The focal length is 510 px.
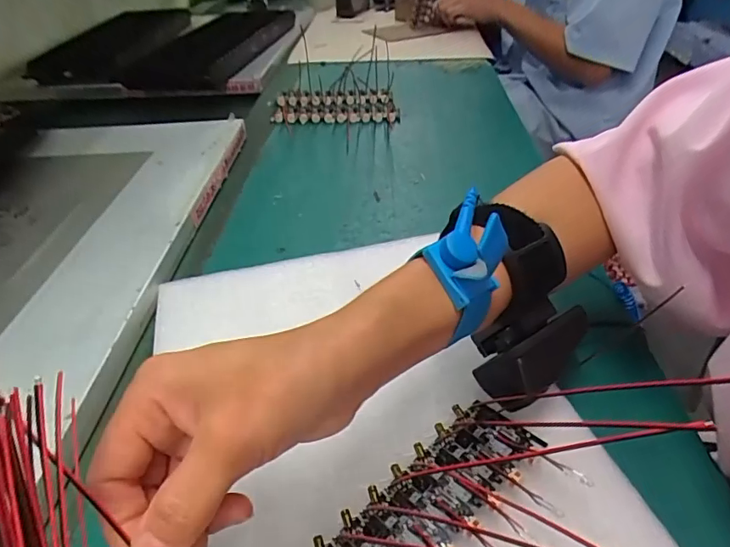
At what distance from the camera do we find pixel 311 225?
44.2cm

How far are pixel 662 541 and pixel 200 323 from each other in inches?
10.92

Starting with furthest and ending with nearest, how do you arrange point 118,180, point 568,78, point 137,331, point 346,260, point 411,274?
point 568,78 > point 118,180 > point 346,260 > point 137,331 > point 411,274

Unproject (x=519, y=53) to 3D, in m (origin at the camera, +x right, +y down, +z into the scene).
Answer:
(0.364, -0.518, 1.199)

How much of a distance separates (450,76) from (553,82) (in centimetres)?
33.4

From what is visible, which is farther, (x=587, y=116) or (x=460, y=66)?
(x=587, y=116)

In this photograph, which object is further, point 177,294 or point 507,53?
point 507,53

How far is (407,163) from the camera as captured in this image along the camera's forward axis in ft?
1.790

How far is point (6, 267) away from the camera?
15.48 inches

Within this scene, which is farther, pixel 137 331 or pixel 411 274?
pixel 137 331

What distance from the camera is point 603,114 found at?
1050 mm

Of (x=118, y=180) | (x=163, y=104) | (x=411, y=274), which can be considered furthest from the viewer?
(x=163, y=104)

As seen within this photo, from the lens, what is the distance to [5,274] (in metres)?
0.389

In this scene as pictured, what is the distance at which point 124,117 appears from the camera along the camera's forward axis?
81.2cm

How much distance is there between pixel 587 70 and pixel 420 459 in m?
0.984

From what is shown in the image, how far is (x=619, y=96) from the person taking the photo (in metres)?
1.029

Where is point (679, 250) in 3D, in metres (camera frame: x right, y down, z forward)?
(0.153, -0.011, 0.247)

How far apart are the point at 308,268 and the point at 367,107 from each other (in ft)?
1.265

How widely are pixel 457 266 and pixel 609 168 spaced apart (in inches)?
4.21

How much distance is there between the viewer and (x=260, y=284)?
0.364 meters

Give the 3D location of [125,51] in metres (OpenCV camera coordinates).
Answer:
(-0.401, -0.371, 0.848)

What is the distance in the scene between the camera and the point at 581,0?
95.9 centimetres

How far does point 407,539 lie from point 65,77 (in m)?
0.835
